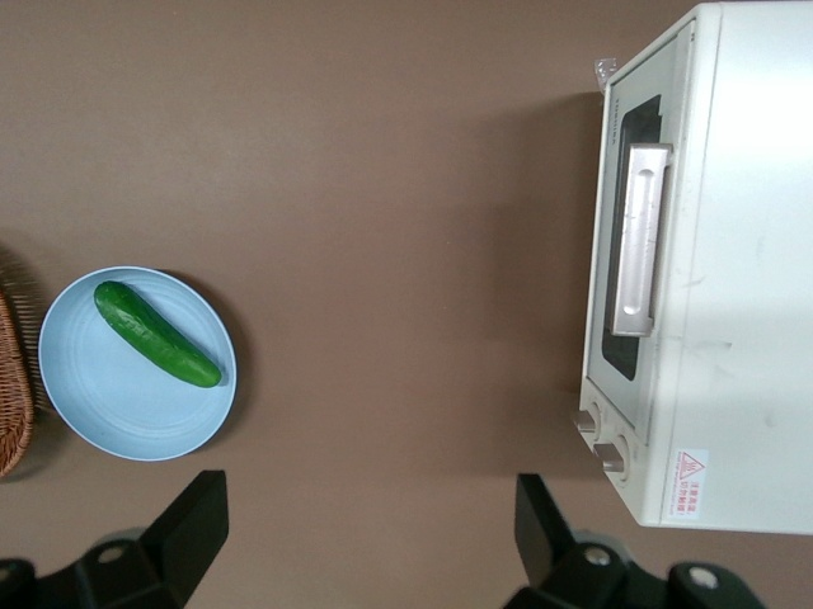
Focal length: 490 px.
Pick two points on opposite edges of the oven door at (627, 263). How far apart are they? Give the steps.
Actual span ~ 29.0 cm
Edges: (612, 405), (650, 51)
Span in the image = sqrt((650 - 612)**2 + (405 - 51)**2) = 356 px
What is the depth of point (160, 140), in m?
0.516
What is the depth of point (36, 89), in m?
0.512
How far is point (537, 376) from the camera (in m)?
0.547
